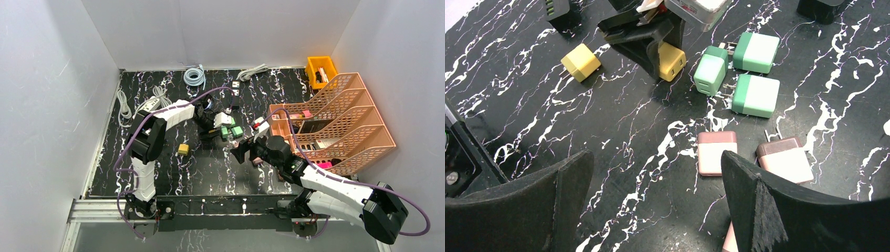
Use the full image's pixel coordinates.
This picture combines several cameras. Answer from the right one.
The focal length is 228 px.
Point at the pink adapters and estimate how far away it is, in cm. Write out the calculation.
Location: (716, 152)
Endpoints: (717, 131), (718, 175)
Span in pixels = √((718 − 717)² + (175 − 131)²) = 44 px
Actual span ≈ 4.7 cm
Depth = focal length × actual span ÷ span in pixels = 228 × 4.7 ÷ 44 = 24.4 cm
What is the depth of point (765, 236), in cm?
8.5
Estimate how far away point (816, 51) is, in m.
0.28
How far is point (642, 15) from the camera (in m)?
0.20
